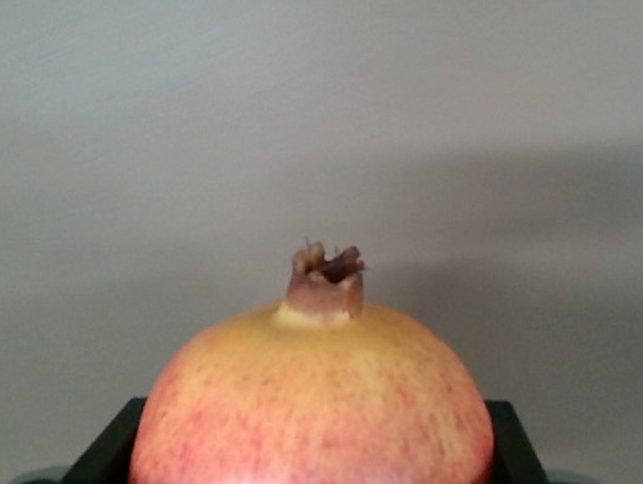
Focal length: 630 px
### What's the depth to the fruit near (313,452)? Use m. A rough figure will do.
0.11 metres

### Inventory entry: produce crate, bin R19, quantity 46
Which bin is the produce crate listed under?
The produce crate is listed under bin R19.

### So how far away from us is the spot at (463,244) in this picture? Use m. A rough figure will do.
0.23 metres

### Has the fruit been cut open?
No, it looks uncut.

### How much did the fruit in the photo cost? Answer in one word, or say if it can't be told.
Unknown

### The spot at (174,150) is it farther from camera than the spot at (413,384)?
yes

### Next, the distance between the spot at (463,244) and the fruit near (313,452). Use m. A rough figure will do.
0.14 metres

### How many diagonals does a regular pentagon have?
Five diagonals

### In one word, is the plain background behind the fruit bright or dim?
Dim

